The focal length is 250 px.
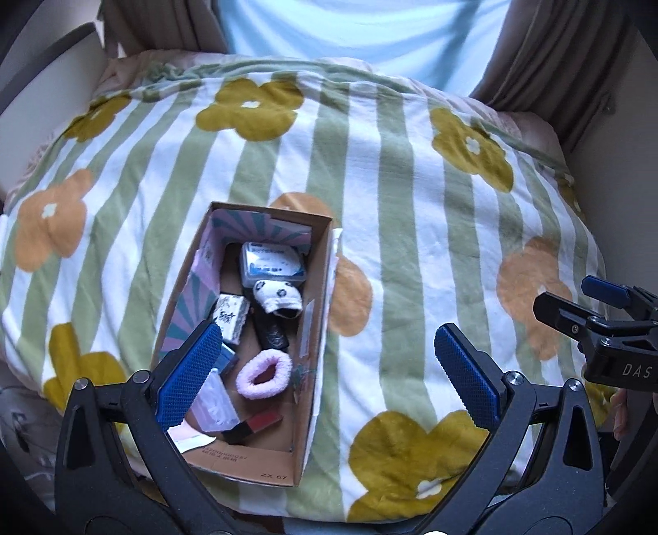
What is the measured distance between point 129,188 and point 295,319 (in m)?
0.476

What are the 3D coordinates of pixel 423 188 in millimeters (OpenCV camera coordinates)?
(201, -144, 503)

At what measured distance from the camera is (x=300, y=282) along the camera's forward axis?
373 mm

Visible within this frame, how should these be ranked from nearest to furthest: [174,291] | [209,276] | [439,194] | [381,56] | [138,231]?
1. [174,291]
2. [209,276]
3. [138,231]
4. [439,194]
5. [381,56]

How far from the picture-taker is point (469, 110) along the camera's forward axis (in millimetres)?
685

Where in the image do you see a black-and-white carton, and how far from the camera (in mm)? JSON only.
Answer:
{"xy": [230, 315], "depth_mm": 323}

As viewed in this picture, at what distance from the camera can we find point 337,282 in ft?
1.396

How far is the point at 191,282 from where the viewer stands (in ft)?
0.944

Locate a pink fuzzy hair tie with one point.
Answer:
[264,373]

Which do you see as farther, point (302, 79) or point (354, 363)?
point (302, 79)

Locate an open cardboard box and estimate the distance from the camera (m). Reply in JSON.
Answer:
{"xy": [319, 288], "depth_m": 0.313}

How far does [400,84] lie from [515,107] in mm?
475

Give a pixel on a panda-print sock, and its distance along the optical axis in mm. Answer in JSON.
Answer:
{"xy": [276, 297], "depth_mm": 333}

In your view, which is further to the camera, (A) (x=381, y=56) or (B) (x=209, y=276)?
(A) (x=381, y=56)

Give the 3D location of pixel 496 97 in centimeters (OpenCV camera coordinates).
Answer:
(58.2, -55.4, 61.2)

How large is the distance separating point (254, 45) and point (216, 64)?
196 millimetres

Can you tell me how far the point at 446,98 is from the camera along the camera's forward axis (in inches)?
26.64

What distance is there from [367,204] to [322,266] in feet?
0.724

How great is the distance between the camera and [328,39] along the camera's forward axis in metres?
0.707

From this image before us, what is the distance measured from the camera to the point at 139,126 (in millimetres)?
521

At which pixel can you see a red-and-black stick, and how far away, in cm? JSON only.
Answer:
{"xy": [257, 426], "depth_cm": 27.6}

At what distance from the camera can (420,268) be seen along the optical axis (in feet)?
1.495

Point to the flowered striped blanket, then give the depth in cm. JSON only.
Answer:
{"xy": [411, 206], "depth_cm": 49.4}
